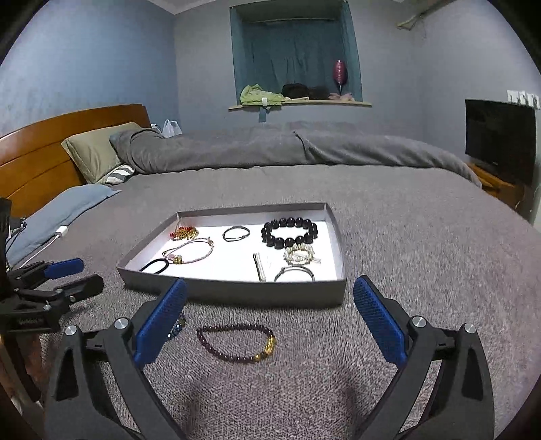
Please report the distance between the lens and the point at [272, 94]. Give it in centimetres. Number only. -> 202.8
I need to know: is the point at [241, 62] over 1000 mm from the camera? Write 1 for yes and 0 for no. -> 1
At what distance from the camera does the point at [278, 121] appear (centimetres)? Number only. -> 215.3
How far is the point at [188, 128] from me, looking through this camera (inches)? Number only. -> 89.4
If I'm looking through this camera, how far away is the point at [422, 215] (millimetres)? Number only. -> 328
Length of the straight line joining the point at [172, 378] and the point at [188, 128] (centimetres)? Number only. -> 266.7
